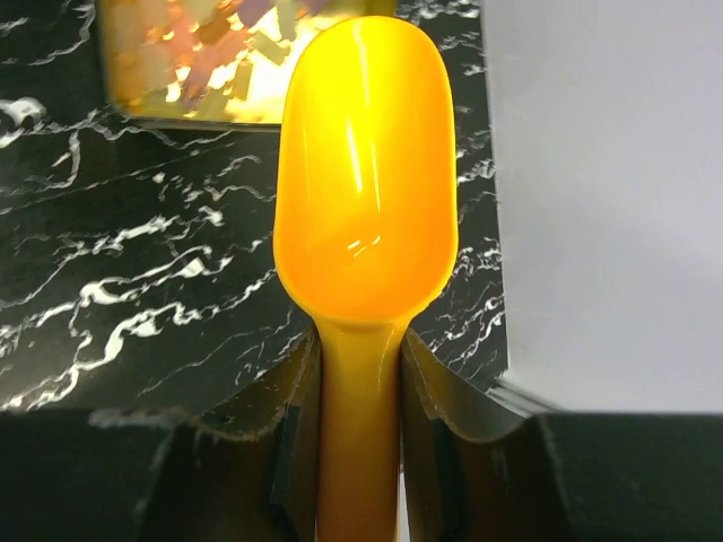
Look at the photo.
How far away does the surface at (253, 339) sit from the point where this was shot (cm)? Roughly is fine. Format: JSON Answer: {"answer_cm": 44}
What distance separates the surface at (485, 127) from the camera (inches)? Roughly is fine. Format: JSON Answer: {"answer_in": 24}
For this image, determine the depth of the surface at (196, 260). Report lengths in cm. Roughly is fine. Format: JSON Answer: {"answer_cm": 38}
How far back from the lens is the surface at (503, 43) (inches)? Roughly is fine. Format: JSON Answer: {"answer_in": 22}
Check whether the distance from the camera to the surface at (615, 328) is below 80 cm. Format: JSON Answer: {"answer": true}
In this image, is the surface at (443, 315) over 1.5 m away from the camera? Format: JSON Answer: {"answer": false}
